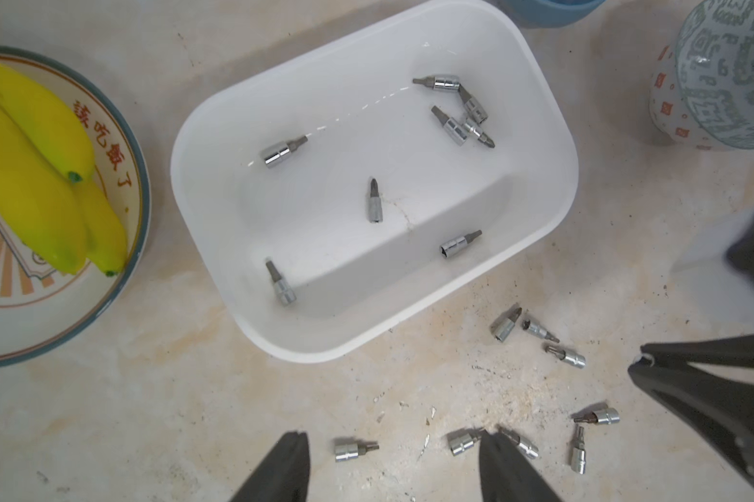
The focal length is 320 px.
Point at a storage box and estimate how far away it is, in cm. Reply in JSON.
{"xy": [201, 172], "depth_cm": 21.0}
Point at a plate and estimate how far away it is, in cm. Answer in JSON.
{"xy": [111, 152], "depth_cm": 23.0}
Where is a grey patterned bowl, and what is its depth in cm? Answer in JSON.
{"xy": [743, 66], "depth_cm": 27.6}
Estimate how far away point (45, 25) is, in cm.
23.8
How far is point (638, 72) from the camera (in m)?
0.302
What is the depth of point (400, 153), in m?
0.267
